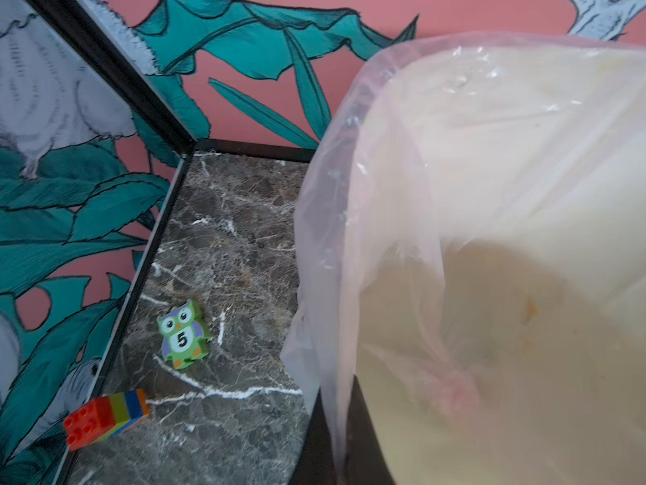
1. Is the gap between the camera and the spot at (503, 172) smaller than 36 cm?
yes
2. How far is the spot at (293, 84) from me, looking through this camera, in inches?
13.7 in
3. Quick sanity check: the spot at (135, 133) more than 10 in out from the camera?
yes
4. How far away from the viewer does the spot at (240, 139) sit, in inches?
18.6 in
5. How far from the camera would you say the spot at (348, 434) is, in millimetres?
69 mm
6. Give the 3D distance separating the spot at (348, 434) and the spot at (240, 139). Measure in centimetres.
47.9 cm
